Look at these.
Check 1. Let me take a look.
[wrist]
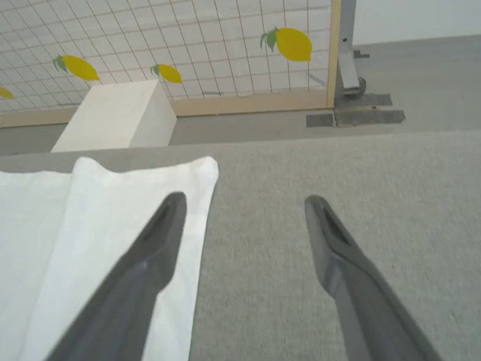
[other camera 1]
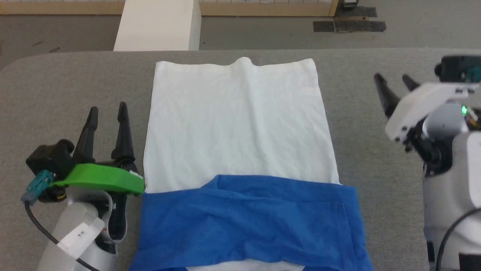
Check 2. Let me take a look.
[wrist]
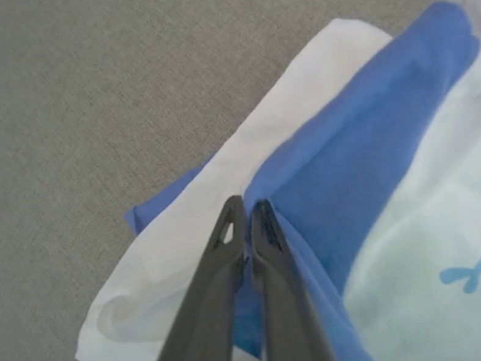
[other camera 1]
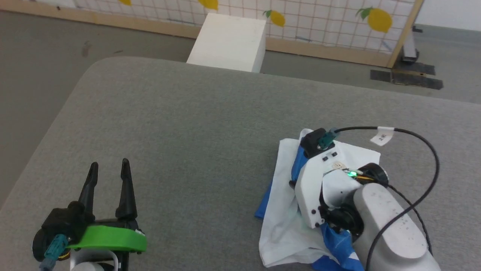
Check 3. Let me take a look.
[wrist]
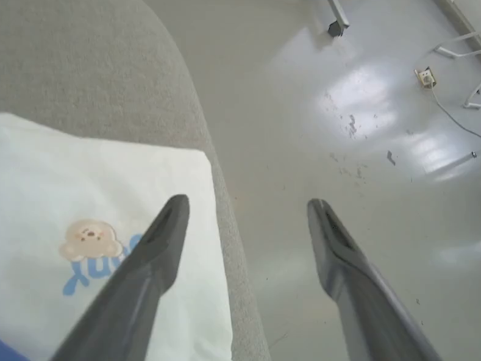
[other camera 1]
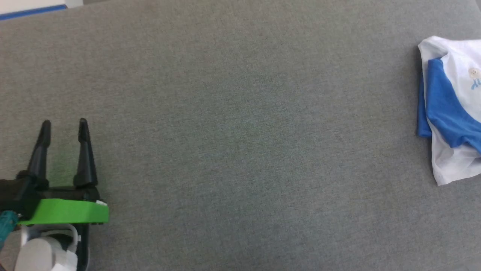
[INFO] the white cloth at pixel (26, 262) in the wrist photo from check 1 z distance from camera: 0.267 metres
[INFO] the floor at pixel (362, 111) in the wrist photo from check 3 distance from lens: 1.179 metres
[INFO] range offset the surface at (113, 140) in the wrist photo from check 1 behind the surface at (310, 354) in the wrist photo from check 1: 0.524 metres
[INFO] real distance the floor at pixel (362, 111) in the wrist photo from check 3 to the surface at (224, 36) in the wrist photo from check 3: 0.622 metres
